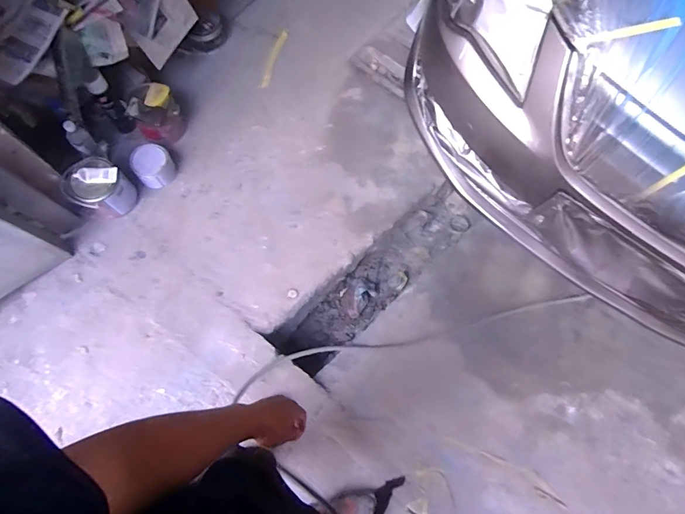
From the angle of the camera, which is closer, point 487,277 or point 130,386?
point 130,386

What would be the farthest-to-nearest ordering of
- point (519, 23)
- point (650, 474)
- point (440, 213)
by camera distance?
point (440, 213) → point (650, 474) → point (519, 23)

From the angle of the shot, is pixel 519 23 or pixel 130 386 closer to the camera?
pixel 519 23

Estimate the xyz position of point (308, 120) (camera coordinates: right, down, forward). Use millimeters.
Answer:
(-141, -574, 1683)

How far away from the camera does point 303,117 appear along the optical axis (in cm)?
168.1

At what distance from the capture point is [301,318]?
155.6 centimetres

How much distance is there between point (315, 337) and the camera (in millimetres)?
1569

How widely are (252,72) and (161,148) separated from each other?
1.622ft

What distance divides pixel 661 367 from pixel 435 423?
0.81 metres

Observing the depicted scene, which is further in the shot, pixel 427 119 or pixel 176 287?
pixel 176 287

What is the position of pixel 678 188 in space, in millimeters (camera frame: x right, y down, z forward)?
(675, -137, 806)

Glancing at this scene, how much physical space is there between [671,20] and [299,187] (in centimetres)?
117.5

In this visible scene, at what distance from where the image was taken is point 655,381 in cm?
136.9

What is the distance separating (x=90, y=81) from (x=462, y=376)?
5.001 feet

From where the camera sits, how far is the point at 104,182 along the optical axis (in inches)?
51.12

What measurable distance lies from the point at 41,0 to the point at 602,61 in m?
1.50

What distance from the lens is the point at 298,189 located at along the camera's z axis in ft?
5.20

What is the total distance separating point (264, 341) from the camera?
1.35 m

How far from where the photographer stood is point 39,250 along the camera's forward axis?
4.218 feet

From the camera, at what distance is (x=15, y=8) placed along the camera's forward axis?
3.785 ft

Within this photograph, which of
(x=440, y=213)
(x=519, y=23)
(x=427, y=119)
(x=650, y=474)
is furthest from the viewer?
(x=440, y=213)

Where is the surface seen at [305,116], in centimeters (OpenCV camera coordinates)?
(-15.4, -59.0, 168.7)

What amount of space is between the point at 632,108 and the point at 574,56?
151 mm
